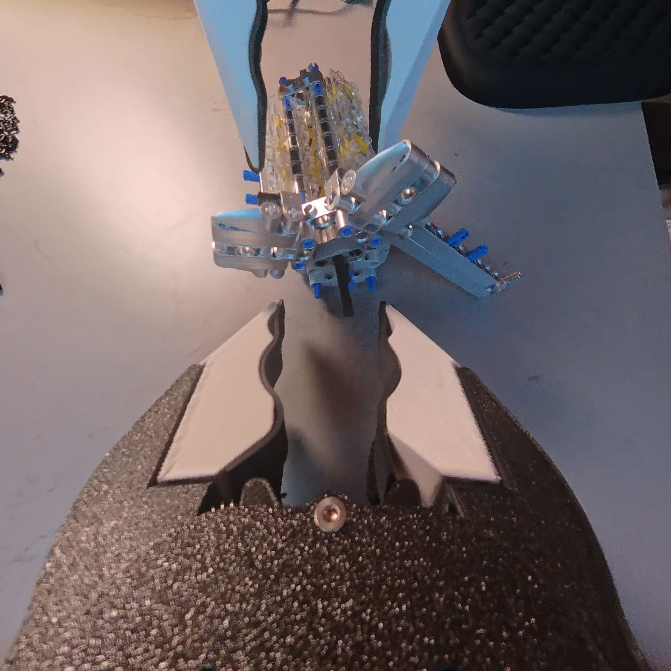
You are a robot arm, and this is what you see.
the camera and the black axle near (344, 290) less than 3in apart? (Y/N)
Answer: N.
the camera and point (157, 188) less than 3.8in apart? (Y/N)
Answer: N.
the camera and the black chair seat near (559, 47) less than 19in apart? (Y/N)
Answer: Y.
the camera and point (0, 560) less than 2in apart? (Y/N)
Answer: N.
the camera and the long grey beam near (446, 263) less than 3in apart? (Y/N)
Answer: N.
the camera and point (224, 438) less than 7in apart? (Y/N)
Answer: Y.
